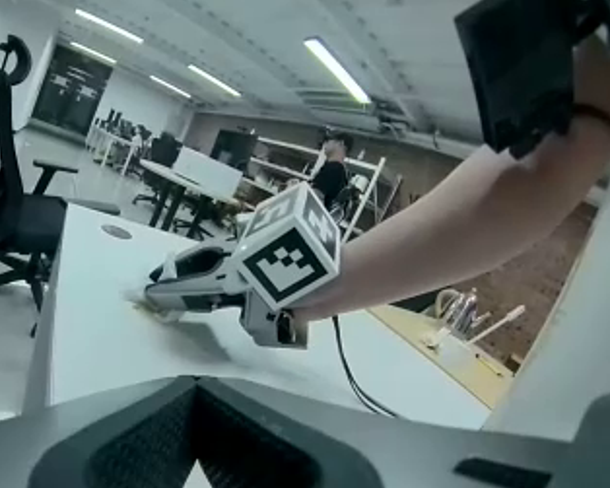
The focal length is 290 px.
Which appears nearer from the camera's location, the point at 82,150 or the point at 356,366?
the point at 356,366

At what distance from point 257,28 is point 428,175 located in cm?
302.0

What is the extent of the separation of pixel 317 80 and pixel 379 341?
4.633m

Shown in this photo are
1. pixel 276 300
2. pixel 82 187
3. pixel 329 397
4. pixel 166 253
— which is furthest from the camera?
pixel 82 187

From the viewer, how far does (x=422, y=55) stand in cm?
284.1

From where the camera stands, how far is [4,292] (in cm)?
88.5

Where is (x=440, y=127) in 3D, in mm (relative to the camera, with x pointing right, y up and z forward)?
(1996, 1598, 4204)

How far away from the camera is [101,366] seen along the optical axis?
17.6 cm

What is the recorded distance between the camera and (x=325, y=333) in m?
0.534

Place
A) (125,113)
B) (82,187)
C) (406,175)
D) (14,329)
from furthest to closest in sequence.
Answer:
(125,113)
(406,175)
(82,187)
(14,329)

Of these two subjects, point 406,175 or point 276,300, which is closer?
point 276,300

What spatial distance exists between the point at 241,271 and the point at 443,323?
1.391m

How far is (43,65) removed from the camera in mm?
3607

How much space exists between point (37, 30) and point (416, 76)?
6429 millimetres

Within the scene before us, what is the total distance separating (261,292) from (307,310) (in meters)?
0.069

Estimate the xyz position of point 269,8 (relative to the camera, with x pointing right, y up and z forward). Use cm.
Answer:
(-20.5, 269.8, 289.2)

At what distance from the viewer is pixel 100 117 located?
4665mm

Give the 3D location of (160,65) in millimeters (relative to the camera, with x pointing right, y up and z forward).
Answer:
(-2628, 3667, 4803)

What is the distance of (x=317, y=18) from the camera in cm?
283.3

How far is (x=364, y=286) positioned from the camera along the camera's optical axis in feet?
0.895

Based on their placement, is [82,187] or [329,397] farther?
[82,187]

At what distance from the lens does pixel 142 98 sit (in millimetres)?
5060

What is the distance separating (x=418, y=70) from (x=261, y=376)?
3.747 metres
